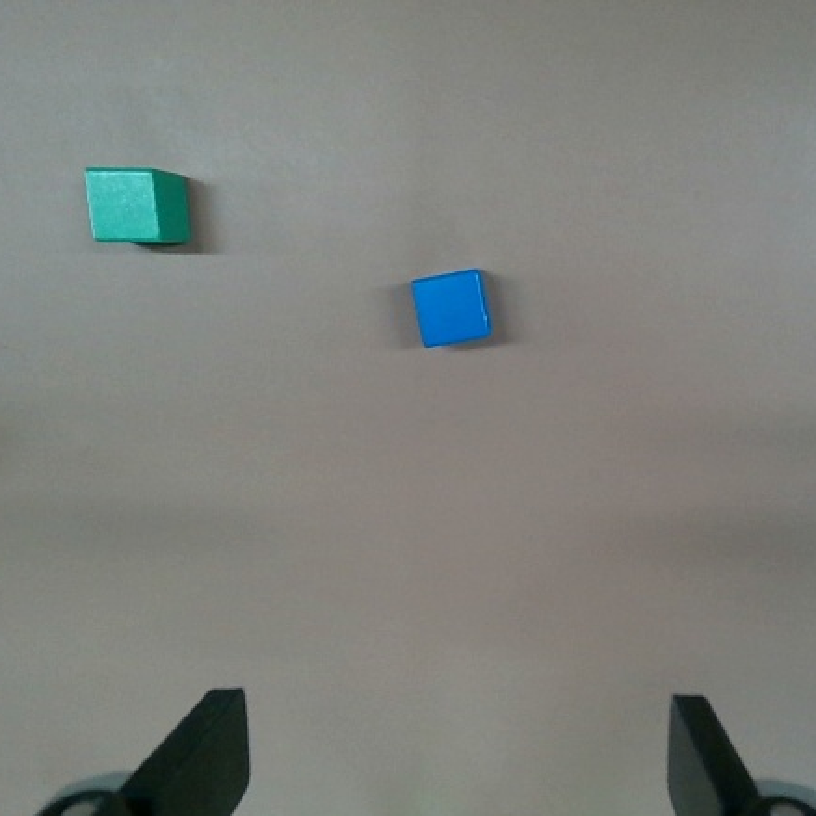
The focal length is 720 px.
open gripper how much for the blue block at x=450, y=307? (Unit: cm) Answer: roughly 5.5 centimeters
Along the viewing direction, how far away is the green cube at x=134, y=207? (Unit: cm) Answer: roughly 50.0 centimeters
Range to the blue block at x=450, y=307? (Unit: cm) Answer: roughly 52.0 centimeters
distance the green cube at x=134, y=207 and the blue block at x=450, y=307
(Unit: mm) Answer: roughly 231 millimeters
